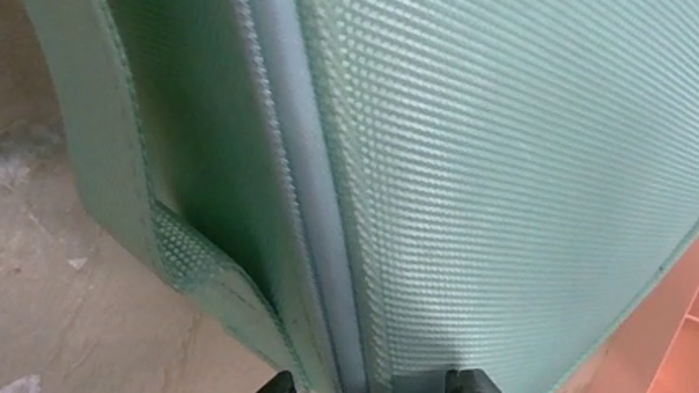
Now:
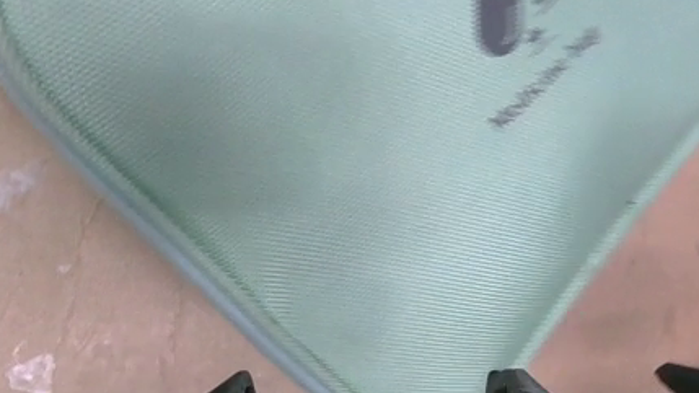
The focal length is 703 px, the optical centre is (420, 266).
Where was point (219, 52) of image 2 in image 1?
[515, 85]
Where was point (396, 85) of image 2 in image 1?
[626, 137]
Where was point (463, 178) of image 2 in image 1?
[627, 239]
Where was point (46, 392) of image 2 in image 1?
out of view
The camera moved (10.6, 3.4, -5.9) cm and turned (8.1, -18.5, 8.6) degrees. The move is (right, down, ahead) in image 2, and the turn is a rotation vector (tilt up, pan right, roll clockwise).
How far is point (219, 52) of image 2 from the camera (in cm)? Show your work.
In image 1: (515, 85)
Lens distortion: small
Corrected for the turn = (515, 85) rotated by (-8.1, 18.5, -8.6) degrees = (735, 146)
Shift in x = 735 - 219 = 516 px
Pixels from centre = 735 - 420 = 315 px
Depth = (focal length * move right - pixels from centre * move ahead) / shift = (703 * 10.6 - 315 * (-5.9)) / 516 = (7451.8 - (-1858.5)) / 516 = 9310.3 / 516 = 18.0 cm
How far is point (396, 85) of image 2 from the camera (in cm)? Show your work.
In image 1: (626, 137)
Lens distortion: small
Corrected for the turn = (626, 137) rotated by (-8.1, 18.5, -8.6) degrees = (882, 174)
Shift in x = 882 - 396 = 486 px
Pixels from centre = 882 - 420 = 462 px
Depth = (focal length * move right - pixels from centre * move ahead) / shift = (703 * 10.6 - 462 * (-5.9)) / 486 = (7451.8 - (-2725.8)) / 486 = 10177.6 / 486 = 20.9 cm
